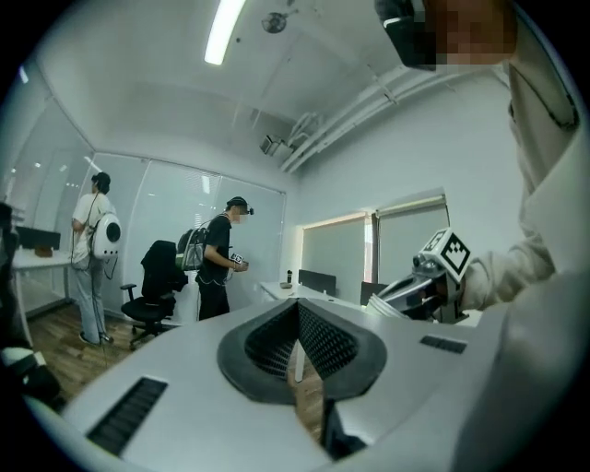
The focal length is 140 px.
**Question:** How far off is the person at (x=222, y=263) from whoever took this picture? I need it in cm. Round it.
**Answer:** 105cm

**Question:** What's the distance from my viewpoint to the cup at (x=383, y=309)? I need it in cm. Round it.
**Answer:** 18cm

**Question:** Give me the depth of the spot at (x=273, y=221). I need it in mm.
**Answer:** 2235mm

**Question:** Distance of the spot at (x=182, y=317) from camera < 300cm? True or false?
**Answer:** true

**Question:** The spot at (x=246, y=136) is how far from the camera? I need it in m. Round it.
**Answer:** 2.06m

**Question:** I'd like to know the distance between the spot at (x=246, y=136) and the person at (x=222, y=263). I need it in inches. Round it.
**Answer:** 86in

